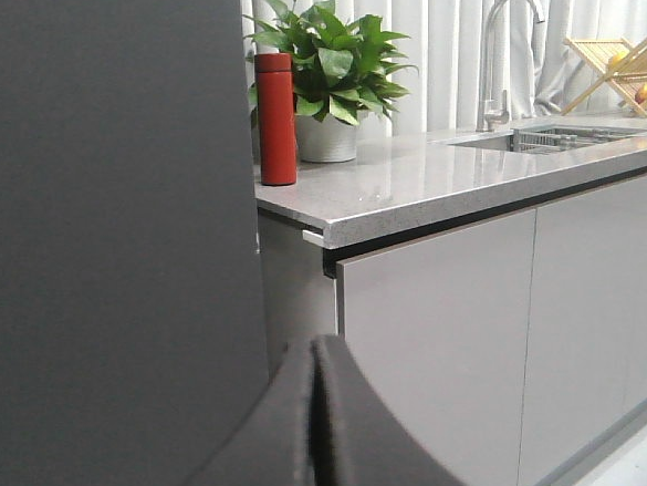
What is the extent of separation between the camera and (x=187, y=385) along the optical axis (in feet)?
1.86

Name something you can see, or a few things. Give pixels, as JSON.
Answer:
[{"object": "sink", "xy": [544, 138]}, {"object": "faucet", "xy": [488, 61]}, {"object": "wooden rack", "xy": [622, 63]}]

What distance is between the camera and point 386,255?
0.84 metres

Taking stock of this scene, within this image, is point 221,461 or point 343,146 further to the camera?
point 343,146

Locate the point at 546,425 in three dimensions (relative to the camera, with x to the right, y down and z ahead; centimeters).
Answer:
(50.8, 41.4, 126.4)

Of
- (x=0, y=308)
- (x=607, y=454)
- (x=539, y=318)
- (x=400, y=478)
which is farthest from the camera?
(x=607, y=454)

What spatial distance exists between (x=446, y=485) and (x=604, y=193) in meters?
1.24

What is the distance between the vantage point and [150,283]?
513mm

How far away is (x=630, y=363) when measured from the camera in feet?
4.80

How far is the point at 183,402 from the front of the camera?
0.57 meters

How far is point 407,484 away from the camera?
0.07 meters

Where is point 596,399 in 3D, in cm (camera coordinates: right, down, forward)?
(68.3, 38.9, 139.0)

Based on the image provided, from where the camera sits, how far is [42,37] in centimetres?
41.0

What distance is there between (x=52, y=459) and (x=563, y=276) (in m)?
0.99

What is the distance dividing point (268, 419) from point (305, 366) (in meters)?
0.02

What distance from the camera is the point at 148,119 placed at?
0.48m

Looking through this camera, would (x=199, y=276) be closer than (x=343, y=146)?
Yes

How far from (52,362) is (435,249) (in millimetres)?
606
